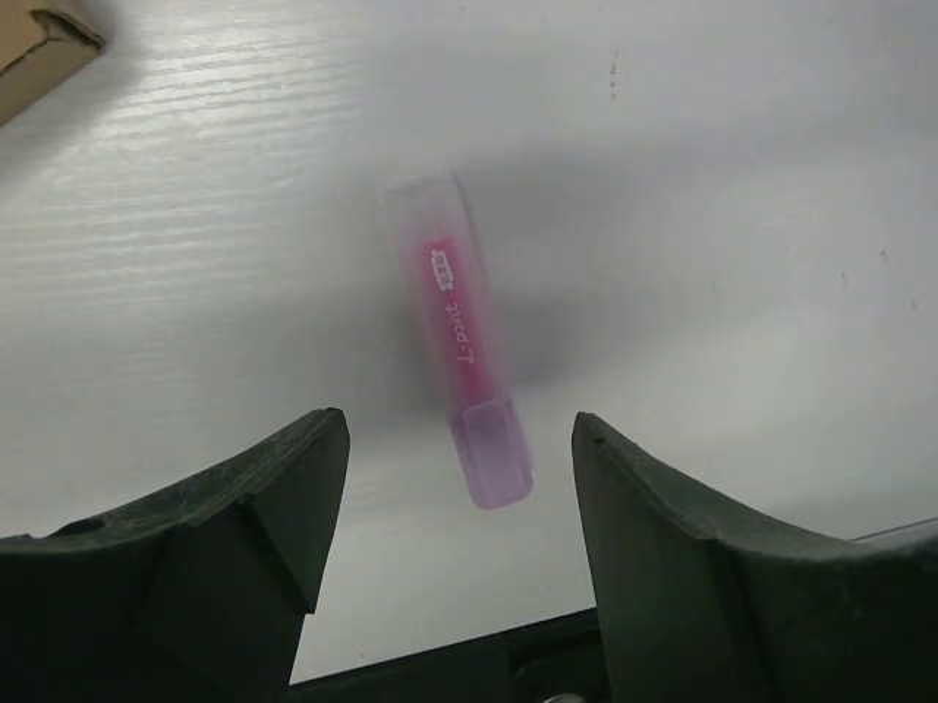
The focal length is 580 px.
### Is the paper box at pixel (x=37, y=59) beyond where the jaws end up after a 70 mm advance along their pointing direction? True or false?
False.

### For this image, determine the depth of the pink stick. Use a full sentence.
The photo places the pink stick at a depth of 186 mm.

### Tell me the sideways offset of the paper box relative to the end effector. Use a full sentence.
The TCP must translate sideways to align with the paper box, by 96 mm to the left.

### Give me the side offset to the pink stick, measured from the fingertips. Use a full sentence.
With respect to the gripper tips, the lateral displacement of the pink stick is 4 mm to the left.

